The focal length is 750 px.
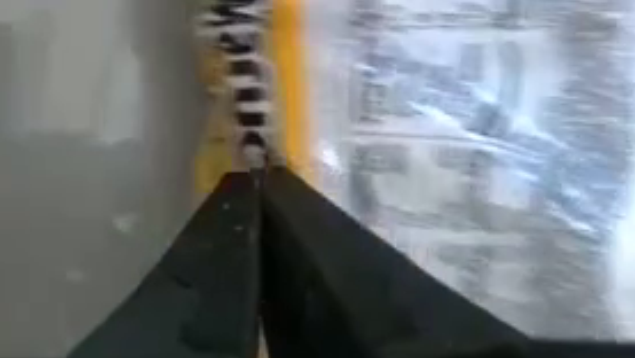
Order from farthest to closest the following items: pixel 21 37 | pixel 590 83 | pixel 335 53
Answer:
pixel 590 83, pixel 335 53, pixel 21 37

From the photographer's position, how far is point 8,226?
0.397ft

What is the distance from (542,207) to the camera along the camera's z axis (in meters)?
0.167

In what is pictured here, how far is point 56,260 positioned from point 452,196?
0.078 meters

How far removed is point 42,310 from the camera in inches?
4.98

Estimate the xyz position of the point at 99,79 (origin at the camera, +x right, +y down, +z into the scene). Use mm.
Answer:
(-38, -17, 127)

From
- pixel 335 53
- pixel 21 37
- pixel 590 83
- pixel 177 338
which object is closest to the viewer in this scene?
pixel 177 338

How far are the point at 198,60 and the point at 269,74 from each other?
0.049 feet

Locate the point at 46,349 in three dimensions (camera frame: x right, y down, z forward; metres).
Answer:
(-0.047, 0.030, 0.128)

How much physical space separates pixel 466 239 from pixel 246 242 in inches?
3.30

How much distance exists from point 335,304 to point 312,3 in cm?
8.3

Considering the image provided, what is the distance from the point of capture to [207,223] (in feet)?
0.286

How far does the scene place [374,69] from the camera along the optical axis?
148 mm

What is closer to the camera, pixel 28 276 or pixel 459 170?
pixel 28 276

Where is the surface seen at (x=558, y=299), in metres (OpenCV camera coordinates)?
(0.048, 0.024, 0.168)

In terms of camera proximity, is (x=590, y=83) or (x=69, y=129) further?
(x=590, y=83)

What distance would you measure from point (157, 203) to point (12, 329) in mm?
33

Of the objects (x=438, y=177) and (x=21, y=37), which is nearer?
(x=21, y=37)

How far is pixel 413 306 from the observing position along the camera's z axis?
70 mm

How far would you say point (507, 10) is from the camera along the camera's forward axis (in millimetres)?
167

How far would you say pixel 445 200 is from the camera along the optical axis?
0.509ft

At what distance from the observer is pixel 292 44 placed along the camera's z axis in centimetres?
13.6
